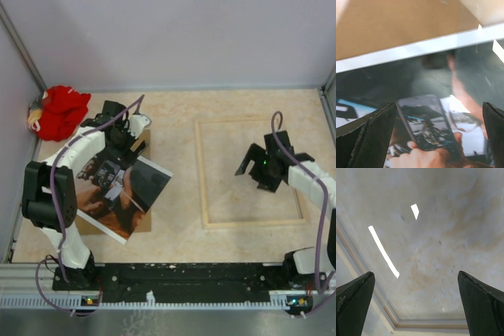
How far is the backing board located at (393,24) displaced sideways from the gripper fingers?
[A] left 57 mm [B] right 57 mm
-> A
Determine if the end effector, advanced 220 mm along its pointing direction, would still be short of the backing board located at (393,24).
[A] Yes [B] No
-> B
